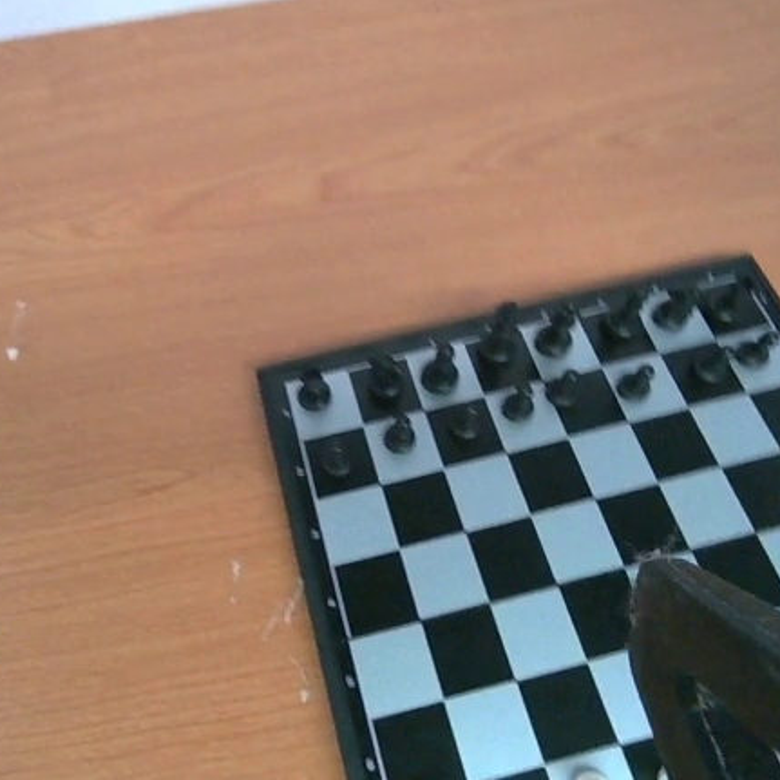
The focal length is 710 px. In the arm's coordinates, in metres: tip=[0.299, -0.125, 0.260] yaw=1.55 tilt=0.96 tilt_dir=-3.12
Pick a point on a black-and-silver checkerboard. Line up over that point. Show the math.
Black-and-silver checkerboard: at (469, 570)
Going straight down, the gripper lands at: (332, 708)
Gap right in the picture ≈ 0.063 m
Gap up in the picture ≈ 0.055 m
Picture right, in the arm's axes = (cos(yaw), sin(yaw)) = (cos(1.55), sin(1.55)) = (0.021, 1.000)
Picture up, in the arm's axes = (-sin(yaw), cos(yaw)) = (-1.000, 0.021)
Move = gap right × picture right + gap up × picture up = 0.063 × (0.021, 1.000) + 0.055 × (-1.000, 0.021) = (-0.054, 0.064) m
Goal = tip + move = (0.299, -0.125) + (-0.054, 0.064) = (0.245, -0.061) m
Distance to move = √((-0.054)² + 0.064²) = 0.084 m
Lined up to begin with (within 0.02 m)? 0.084 ≥ 0.02, so no
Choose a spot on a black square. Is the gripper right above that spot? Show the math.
Black square: at (549, 473)
Going straight down, the gripper lands at: (332, 708)
Gap right in the picture ≈ 0.105 m
Gap up in the picture ≈ 0.100 m
Picture right, in the arm's axes = (cos(yaw), sin(yaw)) = (cos(1.55), sin(1.55)) = (0.021, 1.000)
Picture up, in the arm's axes = (-sin(yaw), cos(yaw)) = (-1.000, 0.021)
Move = gap right × picture right + gap up × picture up = 0.105 × (0.021, 1.000) + 0.100 × (-1.000, 0.021) = (-0.098, 0.107) m
Goal = tip + move = (0.299, -0.125) + (-0.098, 0.107) = (0.201, -0.018) m
Distance to move = √((-0.098)² + 0.107²) = 0.145 m
Lined up (within 0.02 m)? 0.145 ≥ 0.02, so no
